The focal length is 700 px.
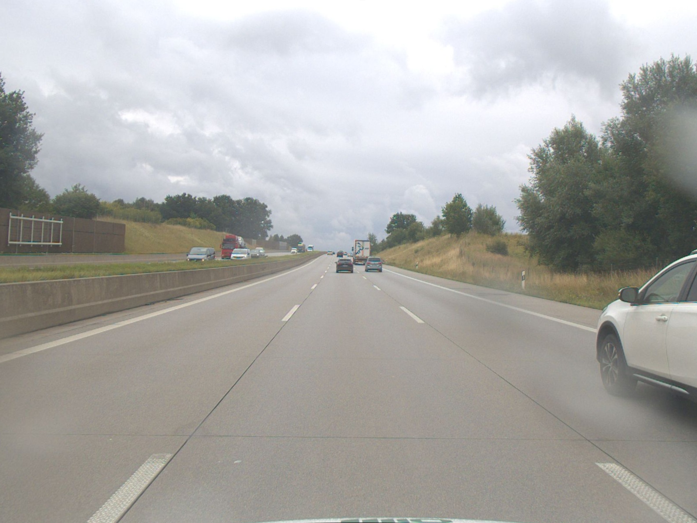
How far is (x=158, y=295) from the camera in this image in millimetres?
24448

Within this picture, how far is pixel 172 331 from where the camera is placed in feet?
48.7

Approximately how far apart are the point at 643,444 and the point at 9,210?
7103cm

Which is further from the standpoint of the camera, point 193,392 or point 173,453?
point 193,392

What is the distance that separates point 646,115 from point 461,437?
4130cm

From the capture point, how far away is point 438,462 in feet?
17.7

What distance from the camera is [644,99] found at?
1813 inches

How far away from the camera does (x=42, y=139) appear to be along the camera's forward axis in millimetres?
63946

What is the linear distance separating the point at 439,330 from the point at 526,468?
34.1 ft

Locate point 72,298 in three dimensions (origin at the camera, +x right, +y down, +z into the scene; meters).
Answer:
(-6.58, 0.84, 16.86)

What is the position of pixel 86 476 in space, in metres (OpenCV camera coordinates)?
(-1.86, 1.45, 5.02)

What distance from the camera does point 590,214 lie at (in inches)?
2114

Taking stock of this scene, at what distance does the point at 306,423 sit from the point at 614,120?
44807mm

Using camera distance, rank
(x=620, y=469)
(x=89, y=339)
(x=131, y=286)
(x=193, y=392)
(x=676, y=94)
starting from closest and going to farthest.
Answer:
(x=620, y=469)
(x=193, y=392)
(x=89, y=339)
(x=131, y=286)
(x=676, y=94)

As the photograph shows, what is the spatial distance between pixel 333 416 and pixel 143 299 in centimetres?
1705

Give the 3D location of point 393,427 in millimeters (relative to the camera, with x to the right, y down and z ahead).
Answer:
(413, 1461, 6503)

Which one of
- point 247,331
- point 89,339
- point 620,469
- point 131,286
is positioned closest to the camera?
point 620,469

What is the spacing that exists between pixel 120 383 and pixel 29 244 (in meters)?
55.7

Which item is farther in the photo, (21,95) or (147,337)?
(21,95)

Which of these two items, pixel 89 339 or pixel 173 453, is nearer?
pixel 173 453

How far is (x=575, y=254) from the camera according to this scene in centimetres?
5554

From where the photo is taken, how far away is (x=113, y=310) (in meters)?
19.6

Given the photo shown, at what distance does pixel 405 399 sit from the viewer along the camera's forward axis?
307 inches
